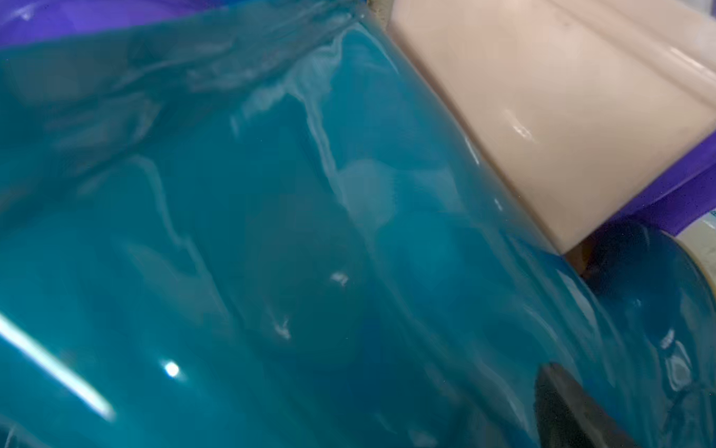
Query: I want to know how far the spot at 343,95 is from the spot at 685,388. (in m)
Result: 0.198 m
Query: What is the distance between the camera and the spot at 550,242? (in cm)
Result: 16.6 cm
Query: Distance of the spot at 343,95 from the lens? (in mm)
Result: 130 mm
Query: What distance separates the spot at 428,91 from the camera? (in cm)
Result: 14.6 cm
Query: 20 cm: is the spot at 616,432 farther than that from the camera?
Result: No
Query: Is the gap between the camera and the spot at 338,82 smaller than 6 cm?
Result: No
